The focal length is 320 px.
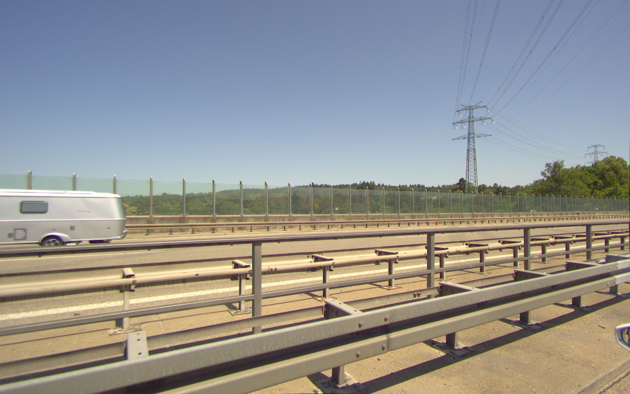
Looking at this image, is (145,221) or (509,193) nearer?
(145,221)

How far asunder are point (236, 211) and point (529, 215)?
3935 cm

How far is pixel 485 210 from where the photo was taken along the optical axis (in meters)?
39.9

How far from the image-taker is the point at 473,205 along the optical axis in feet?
127

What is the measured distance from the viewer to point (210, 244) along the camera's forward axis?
13500 mm

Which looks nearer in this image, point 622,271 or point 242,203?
point 622,271

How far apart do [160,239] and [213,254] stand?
294 inches

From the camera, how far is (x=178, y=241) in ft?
49.1

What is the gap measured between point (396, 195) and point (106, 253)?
1036 inches

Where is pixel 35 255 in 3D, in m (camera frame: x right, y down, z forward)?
(-9.21, 1.75, 10.56)

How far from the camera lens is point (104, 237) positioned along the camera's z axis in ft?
43.5

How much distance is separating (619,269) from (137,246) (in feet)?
47.1

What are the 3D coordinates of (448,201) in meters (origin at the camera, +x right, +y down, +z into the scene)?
(14.81, 0.17, 36.60)

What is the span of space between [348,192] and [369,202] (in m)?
2.56

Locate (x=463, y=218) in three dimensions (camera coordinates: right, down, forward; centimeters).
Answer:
(1697, 212, 3750)

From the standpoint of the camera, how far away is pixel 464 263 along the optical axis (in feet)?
26.3

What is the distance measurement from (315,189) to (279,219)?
4.82m

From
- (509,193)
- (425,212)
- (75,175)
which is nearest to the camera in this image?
(75,175)

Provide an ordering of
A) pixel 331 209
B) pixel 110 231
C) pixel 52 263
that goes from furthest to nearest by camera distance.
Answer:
pixel 331 209, pixel 110 231, pixel 52 263

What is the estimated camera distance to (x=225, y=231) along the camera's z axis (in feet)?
70.8

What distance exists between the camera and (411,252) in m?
5.78

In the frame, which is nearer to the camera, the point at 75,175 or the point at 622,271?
the point at 622,271

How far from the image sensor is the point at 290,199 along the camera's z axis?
26.2 m
